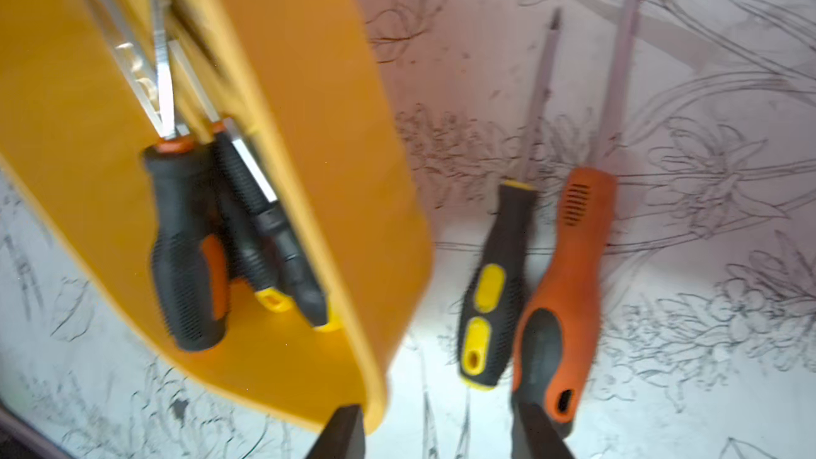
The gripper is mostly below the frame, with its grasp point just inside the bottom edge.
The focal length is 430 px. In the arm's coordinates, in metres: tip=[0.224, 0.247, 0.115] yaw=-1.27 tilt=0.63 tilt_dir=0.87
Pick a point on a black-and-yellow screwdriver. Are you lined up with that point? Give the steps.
Black-and-yellow screwdriver: at (494, 289)
Where the gripper would land if lowered vertically: (514, 335)
Gap right in the image ≈ -0.008 m
Gap up in the image ≈ 0.017 m
Image right, in the arm's axes = (cos(yaw), sin(yaw)) = (cos(-1.27), sin(-1.27)) = (0.296, -0.955)
Image up, in the arm's axes = (-sin(yaw), cos(yaw)) = (0.955, 0.296)
Move = gap right × image right + gap up × image up = -0.008 × (0.296, -0.955) + 0.017 × (0.955, 0.296) = (0.014, 0.013) m
Goal = tip + move = (0.224, 0.247) + (0.014, 0.013) = (0.238, 0.260) m
Distance to move = √(0.014² + 0.013²) = 0.019 m
Lined up (within 0.02 m)? 0.019 < 0.02, so yes
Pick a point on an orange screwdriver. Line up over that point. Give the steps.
Orange screwdriver: at (570, 270)
Where the gripper would land if lowered vertically: (514, 335)
Gap right in the image ≈ 0.022 m
Gap up in the image ≈ 0.026 m
Image right, in the arm's axes = (cos(yaw), sin(yaw)) = (cos(-1.27), sin(-1.27)) = (0.296, -0.955)
Image up, in the arm's axes = (-sin(yaw), cos(yaw)) = (0.955, 0.296)
Move = gap right × image right + gap up × image up = 0.022 × (0.296, -0.955) + 0.026 × (0.955, 0.296) = (0.031, -0.013) m
Goal = tip + move = (0.224, 0.247) + (0.031, -0.013) = (0.255, 0.234) m
Distance to move = √(0.031² + (-0.013)²) = 0.034 m
Already lined up (within 0.02 m)? 0.034 ≥ 0.02, so no
